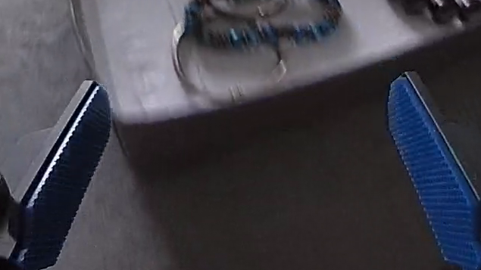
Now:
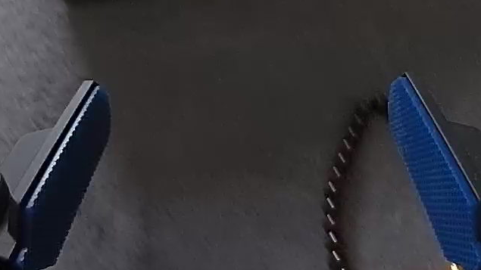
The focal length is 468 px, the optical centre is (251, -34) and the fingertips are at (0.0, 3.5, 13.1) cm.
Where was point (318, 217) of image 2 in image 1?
out of view
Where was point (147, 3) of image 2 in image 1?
[226, 173]
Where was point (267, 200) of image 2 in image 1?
out of view
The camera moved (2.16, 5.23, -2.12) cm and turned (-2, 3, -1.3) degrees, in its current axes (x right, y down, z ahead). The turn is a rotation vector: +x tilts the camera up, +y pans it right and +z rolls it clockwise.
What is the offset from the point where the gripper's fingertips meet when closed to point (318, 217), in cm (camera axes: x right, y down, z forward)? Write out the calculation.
Match in image 1: out of view, so can't triangulate
Depth ≈ 12.0 cm
Right of the camera ≈ 1.9 cm
Down from the camera ≈ 7.2 cm
From the fingertips = (right, down, depth) - fingertips = (1.9, 7.2, 12.0) - (0.0, 3.5, 13.1) = (1.9, 3.7, -1.1) cm
Between the fingers? no
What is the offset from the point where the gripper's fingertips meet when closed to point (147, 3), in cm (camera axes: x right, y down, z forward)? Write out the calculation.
Match in image 1: (226, 173)
Lens distortion: too large to triangulate
Depth ≈ 17.5 cm
Right of the camera = (x - centre x) · depth / focal length = (147 - 251) · 17.5 / 468 = -3.9 cm
Down from the camera = (y - centre y) · depth / focal length = (3 - (-34)) · 17.5 / 468 = 1.4 cm
From the fingertips = (right, down, depth) - fingertips = (-3.9, 1.4, 17.5) - (0.0, 3.5, 13.1) = (-3.9, -2.1, 4.4) cm
Between the fingers? no
